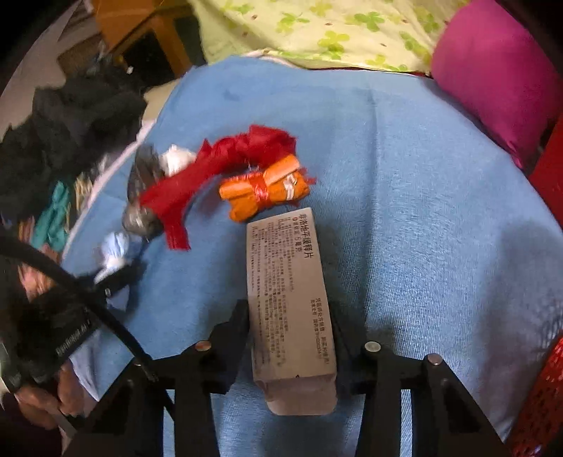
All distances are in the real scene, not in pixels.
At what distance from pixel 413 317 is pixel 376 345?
2.07 inches

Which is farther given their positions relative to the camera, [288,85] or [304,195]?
[288,85]

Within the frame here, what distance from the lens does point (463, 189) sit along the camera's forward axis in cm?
13.9

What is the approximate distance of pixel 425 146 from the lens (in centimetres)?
17.2

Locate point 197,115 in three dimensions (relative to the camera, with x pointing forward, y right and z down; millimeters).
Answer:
(370, -186, -284)

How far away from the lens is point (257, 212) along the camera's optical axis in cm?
17.3

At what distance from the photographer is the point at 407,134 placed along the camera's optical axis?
0.186 m

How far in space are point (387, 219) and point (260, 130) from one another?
0.431 feet

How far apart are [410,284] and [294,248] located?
76 mm

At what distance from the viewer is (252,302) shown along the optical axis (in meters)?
0.110

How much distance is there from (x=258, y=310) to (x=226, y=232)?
0.092 metres

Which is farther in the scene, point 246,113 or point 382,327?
point 246,113

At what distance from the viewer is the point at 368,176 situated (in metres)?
0.166

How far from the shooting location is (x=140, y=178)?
179 millimetres

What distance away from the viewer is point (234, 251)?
0.542ft

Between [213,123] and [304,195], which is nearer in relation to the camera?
[304,195]

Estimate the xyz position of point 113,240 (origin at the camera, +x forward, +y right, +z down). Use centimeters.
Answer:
(16.4, -16.9, -0.8)

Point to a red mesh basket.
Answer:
(542,397)

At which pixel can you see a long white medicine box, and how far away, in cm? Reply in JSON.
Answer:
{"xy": [286, 299], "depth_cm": 10.5}

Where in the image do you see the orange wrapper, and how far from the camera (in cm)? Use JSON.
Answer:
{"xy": [264, 189], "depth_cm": 16.4}
